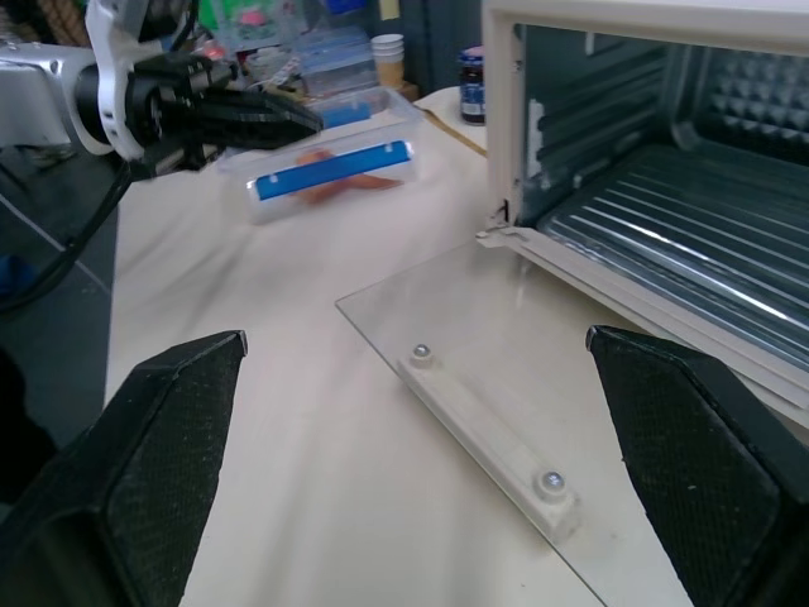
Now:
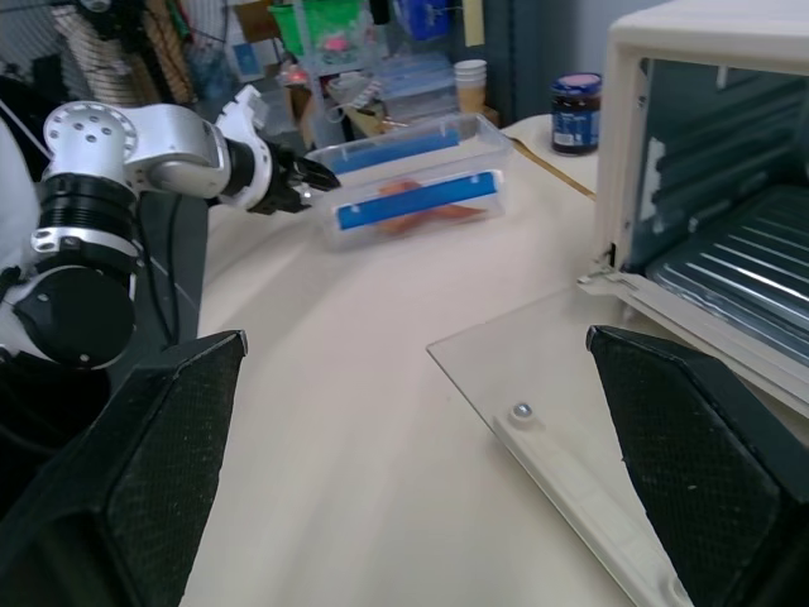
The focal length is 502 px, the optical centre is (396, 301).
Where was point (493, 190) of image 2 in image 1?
[406, 158]
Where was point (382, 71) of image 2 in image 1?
[300, 46]
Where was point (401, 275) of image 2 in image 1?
[317, 242]
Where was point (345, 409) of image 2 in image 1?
[263, 368]
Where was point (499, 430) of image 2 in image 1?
[402, 371]
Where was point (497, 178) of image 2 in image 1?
[409, 147]
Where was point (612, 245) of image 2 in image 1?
[505, 202]
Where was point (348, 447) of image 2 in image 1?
[266, 401]
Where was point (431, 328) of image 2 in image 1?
[346, 289]
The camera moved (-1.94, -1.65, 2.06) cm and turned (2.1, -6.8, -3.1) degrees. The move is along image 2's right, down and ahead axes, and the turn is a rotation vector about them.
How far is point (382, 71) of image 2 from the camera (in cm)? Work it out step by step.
Same point in image 1: (300, 46)
Lens distortion: small
With the camera's turn undone = (300, 46) rotated by (-2.1, 6.8, 3.1) degrees = (375, 69)
Parallax in x = 375 − 382 = -7 px, too small to triangulate
Estimated depth ≈ 111.0 cm
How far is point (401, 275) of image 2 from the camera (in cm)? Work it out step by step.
Same point in image 1: (317, 242)
Lens distortion: small
With the camera's turn undone = (317, 242) rotated by (-2.1, 6.8, 3.1) degrees = (380, 259)
Parallax in x = 380 − 401 = -21 px
Pixels from centre = 380 − 396 = -16 px
Depth = (focal length × move right − pixels from centre × move ahead) / parallax = (502 × (-1.94) − (-16) × 2.06) / (-21) = (-973.88 − (-32.96)) / (-21) = -940.92 / (-21) = 44.8 cm
